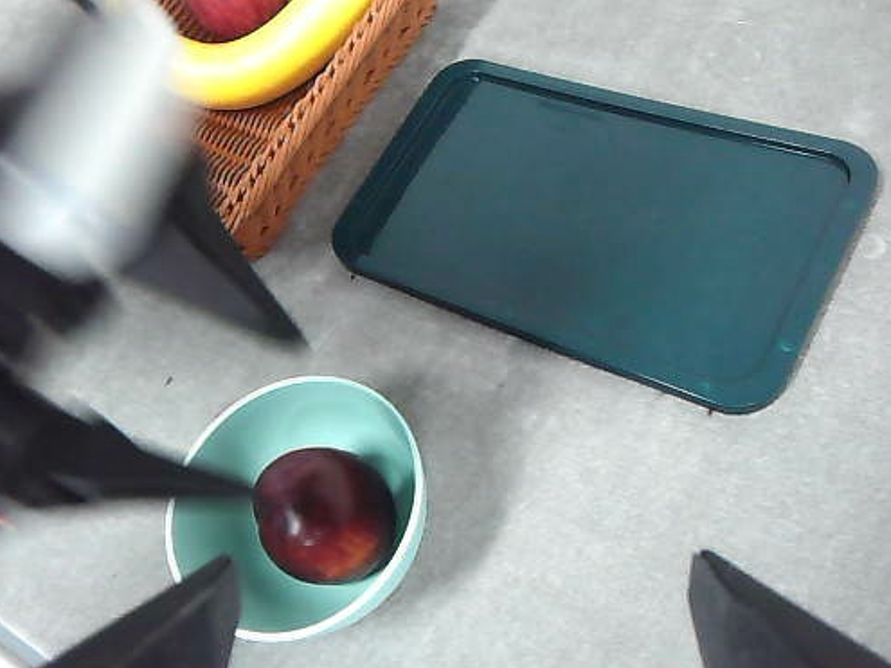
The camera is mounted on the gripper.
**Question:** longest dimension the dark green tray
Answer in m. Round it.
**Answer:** It comes to about 0.27 m.

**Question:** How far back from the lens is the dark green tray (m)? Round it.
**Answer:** Depth: 0.44 m.

